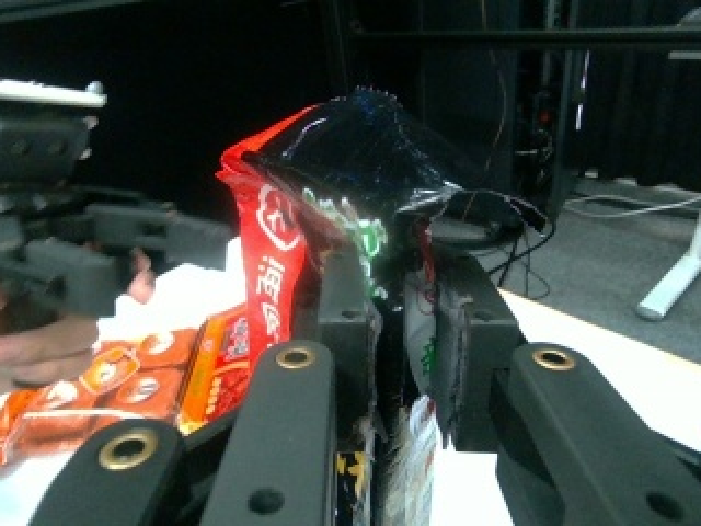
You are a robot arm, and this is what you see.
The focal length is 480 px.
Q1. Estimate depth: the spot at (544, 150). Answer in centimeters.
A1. Approx. 176 cm.

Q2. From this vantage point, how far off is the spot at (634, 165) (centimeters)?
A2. Approx. 202 cm.

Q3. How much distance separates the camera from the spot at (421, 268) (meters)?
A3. Approx. 0.09 m.

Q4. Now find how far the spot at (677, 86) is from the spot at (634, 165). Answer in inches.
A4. Approx. 14 in.

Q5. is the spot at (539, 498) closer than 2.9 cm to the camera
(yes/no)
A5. No.

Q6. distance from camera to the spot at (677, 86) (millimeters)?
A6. Approx. 1770 mm.

